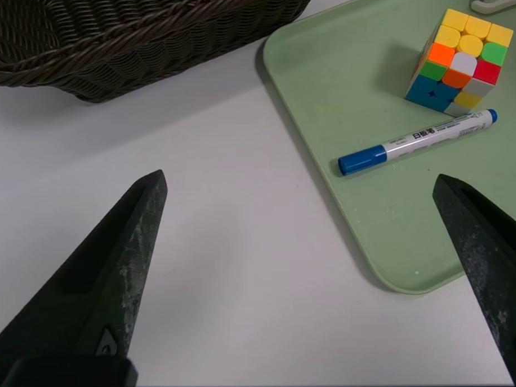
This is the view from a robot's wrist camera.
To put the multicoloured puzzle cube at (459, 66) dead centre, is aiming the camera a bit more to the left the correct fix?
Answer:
no
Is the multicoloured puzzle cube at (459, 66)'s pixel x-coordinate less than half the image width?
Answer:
no
